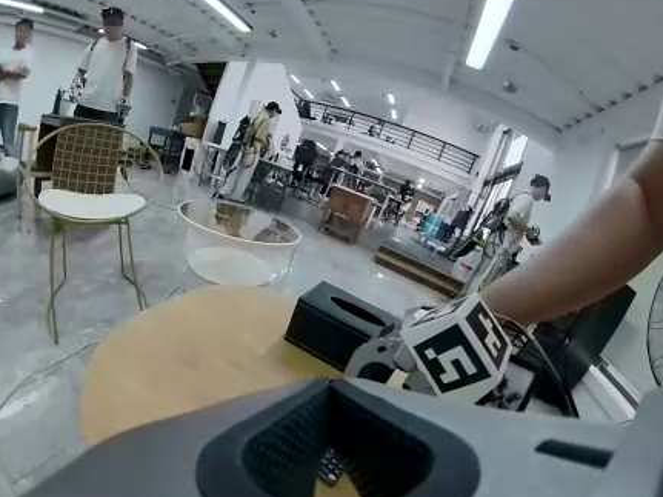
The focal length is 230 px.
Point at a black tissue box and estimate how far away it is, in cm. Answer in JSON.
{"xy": [339, 326], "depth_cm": 37.8}
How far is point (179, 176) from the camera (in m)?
3.988
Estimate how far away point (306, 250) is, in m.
2.602
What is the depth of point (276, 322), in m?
0.463
